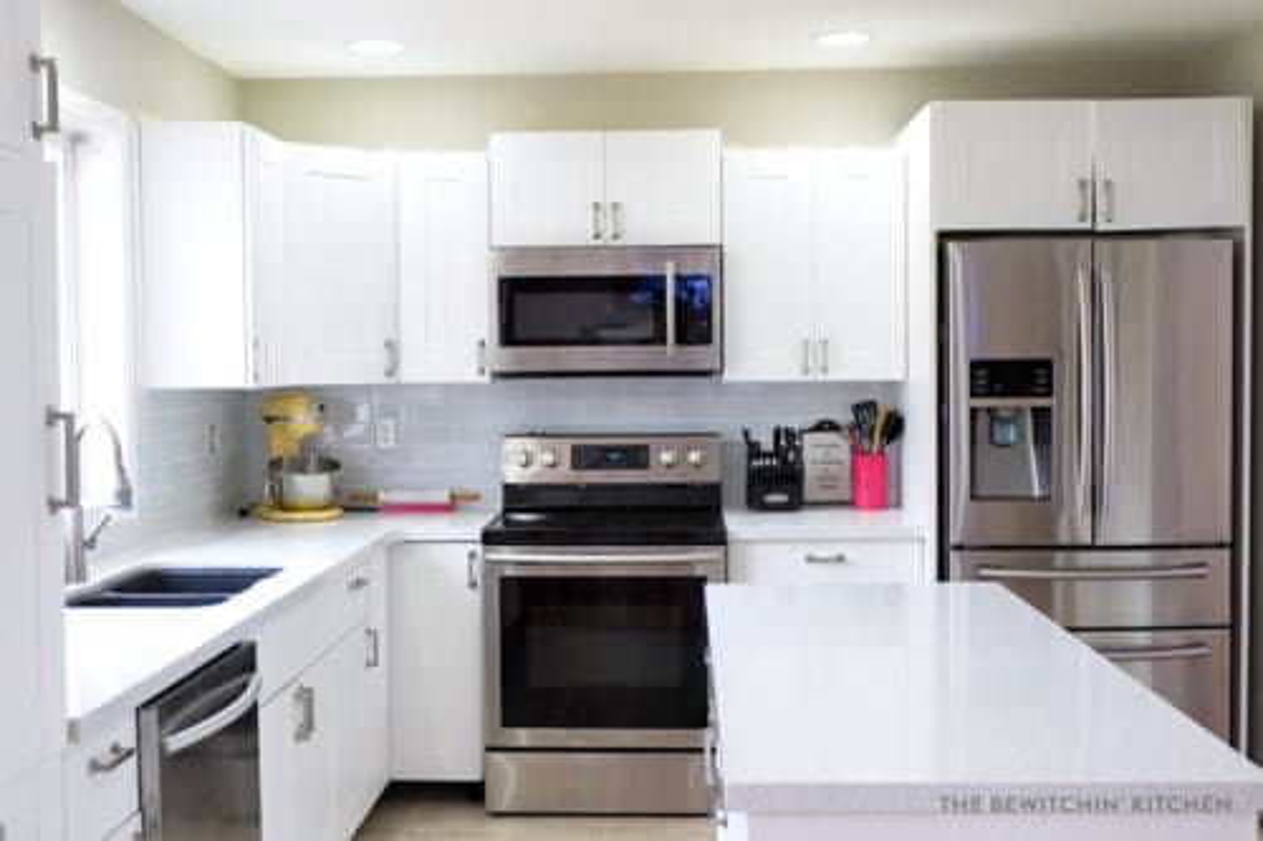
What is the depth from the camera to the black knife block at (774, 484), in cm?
420.7
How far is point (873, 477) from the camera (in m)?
4.273
